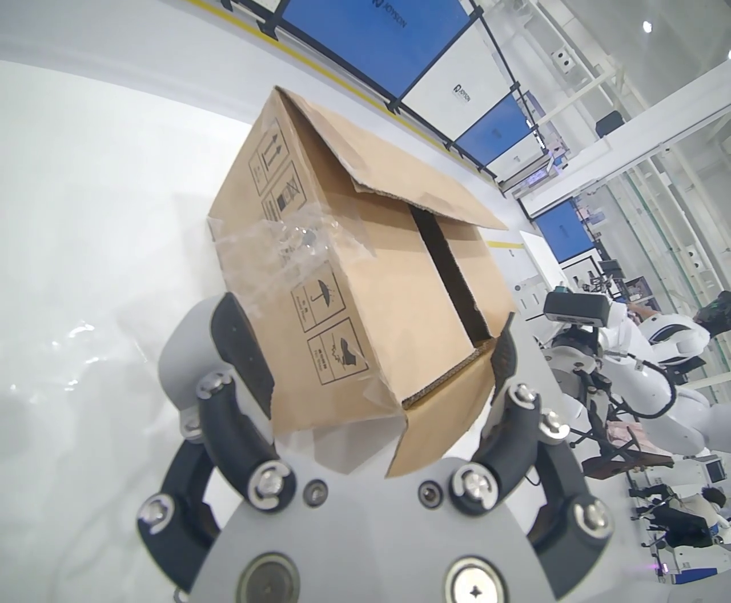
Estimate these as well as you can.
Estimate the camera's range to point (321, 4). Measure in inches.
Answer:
67.9 in or so.
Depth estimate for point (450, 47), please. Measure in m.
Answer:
2.320 m, roughly.
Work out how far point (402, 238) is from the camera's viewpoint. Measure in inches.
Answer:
8.4 in from the camera.
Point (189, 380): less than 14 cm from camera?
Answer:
Yes
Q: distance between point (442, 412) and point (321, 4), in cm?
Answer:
264.5 cm
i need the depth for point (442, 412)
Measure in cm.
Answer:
Roughly 17.5 cm.
